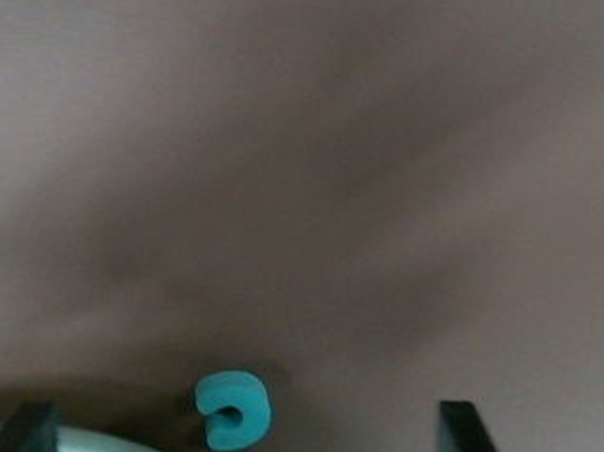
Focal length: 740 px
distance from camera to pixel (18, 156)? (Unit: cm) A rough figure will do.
Around 20 cm.

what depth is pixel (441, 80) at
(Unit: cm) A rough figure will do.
Around 20 cm.

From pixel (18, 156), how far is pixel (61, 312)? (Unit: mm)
Around 49 mm.

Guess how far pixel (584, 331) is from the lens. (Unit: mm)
Around 246 mm.

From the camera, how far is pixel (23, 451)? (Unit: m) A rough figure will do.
Around 0.14 m.

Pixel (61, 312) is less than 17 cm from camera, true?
No.

